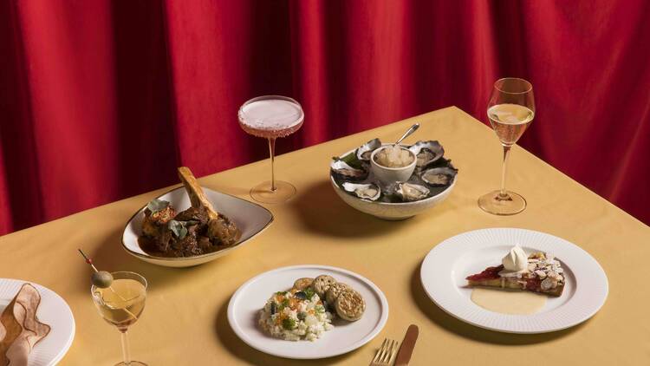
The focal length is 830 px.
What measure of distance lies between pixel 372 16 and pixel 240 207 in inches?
43.8

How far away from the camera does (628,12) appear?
107 inches

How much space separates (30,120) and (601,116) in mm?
1864

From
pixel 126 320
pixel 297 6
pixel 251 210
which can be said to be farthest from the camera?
pixel 297 6

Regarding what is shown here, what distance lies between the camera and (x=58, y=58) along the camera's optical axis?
7.45 ft

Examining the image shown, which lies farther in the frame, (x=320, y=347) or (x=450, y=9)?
(x=450, y=9)

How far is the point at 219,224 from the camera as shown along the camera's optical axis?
1.48 m

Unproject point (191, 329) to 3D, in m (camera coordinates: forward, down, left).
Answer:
(1.34, 0.24, 0.22)

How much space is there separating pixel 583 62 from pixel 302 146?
0.99 m

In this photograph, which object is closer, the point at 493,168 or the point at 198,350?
the point at 198,350

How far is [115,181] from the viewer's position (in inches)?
99.8

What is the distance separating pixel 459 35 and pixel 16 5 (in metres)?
1.35

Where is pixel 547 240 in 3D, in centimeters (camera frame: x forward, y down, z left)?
(153, 11, -41)

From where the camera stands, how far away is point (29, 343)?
1229 millimetres

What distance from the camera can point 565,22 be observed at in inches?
108

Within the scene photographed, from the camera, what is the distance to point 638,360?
127 centimetres

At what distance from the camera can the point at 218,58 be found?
2.40 metres

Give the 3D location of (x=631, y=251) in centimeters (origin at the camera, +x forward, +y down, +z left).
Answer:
(152, 12, -56)

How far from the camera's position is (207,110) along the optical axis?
8.00 ft

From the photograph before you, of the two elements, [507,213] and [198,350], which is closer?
[198,350]

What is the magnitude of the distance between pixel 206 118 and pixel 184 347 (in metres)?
1.24

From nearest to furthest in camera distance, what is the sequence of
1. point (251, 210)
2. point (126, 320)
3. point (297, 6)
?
point (126, 320) < point (251, 210) < point (297, 6)

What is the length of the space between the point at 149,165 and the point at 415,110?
0.91 meters
